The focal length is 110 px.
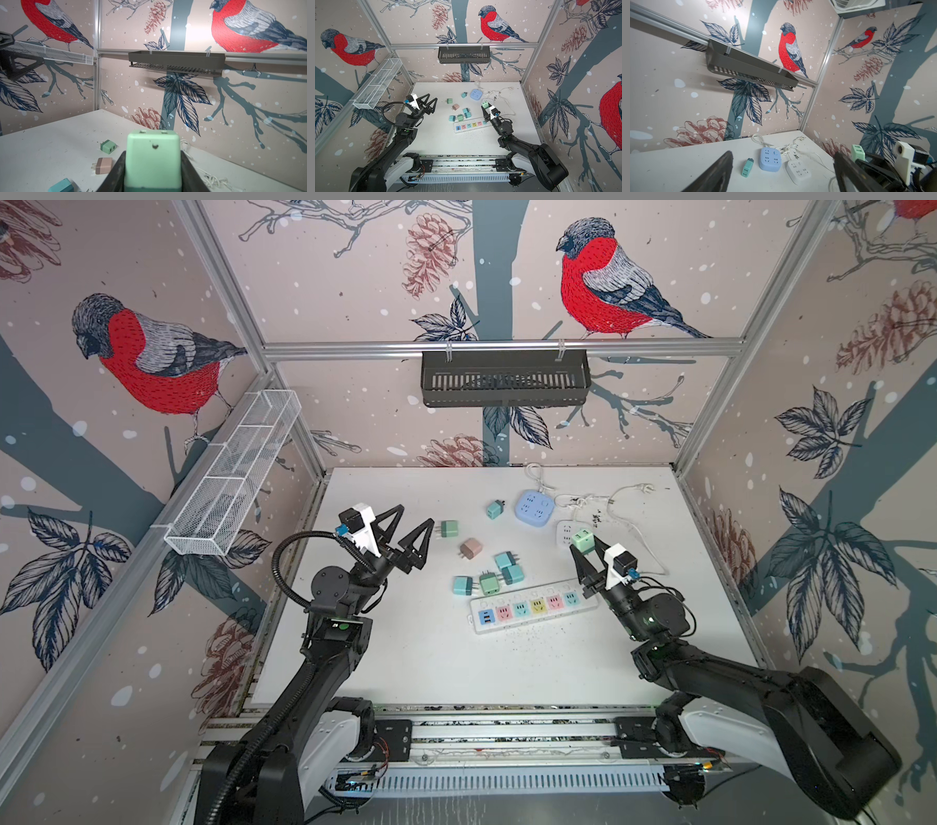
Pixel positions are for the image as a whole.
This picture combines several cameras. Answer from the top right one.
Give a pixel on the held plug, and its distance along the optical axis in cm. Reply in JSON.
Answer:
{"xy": [857, 152], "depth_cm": 30.0}

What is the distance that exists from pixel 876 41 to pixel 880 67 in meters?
0.156

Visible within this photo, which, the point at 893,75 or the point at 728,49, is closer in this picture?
the point at 728,49

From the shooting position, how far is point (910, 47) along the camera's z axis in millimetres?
558

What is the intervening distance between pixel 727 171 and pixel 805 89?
85.6 cm

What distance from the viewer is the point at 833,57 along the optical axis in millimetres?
872

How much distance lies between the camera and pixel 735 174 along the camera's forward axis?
0.410 m

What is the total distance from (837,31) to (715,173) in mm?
1060

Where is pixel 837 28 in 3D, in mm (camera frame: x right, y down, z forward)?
(440, -483, 860)

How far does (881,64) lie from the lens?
639 mm

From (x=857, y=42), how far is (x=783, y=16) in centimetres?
54.5

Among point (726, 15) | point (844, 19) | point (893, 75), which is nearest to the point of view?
point (726, 15)

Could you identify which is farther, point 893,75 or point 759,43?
point 893,75

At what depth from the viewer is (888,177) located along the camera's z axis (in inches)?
10.23

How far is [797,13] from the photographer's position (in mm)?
641

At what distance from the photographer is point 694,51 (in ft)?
1.321

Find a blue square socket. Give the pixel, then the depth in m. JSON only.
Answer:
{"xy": [770, 158], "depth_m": 0.495}

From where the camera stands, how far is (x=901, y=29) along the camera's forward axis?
588 millimetres

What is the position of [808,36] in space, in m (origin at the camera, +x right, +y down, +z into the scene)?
(0.178, -0.367, 0.748)
